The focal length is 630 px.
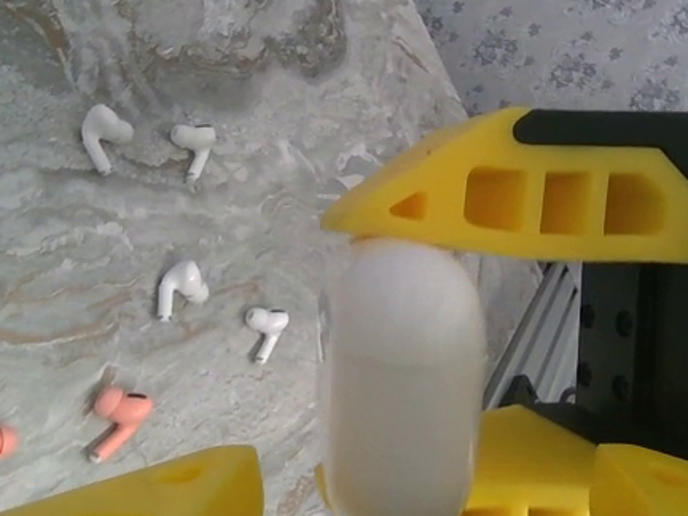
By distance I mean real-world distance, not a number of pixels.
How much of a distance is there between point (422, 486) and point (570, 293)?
0.683 meters

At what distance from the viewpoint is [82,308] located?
287 mm

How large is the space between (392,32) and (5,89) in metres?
0.356

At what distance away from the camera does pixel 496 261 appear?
23.43 inches

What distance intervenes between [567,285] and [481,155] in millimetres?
660

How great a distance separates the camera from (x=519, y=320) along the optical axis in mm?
598

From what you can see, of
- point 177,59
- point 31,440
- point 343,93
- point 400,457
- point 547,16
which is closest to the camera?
point 400,457

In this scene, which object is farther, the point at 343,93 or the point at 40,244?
the point at 343,93

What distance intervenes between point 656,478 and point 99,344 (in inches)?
10.17

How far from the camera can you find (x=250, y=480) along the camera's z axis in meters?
0.090

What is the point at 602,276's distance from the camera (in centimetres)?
15.5

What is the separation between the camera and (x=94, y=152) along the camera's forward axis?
305 mm

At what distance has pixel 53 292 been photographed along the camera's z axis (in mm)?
280

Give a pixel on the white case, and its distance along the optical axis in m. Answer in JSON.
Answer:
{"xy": [402, 395], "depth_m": 0.083}

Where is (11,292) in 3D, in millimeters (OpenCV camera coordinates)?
(-133, 14, 268)

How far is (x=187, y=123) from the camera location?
1.177 feet

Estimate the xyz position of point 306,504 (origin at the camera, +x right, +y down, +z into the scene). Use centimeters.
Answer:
(-2.0, 13.4, 34.8)

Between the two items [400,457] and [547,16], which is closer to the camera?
[400,457]
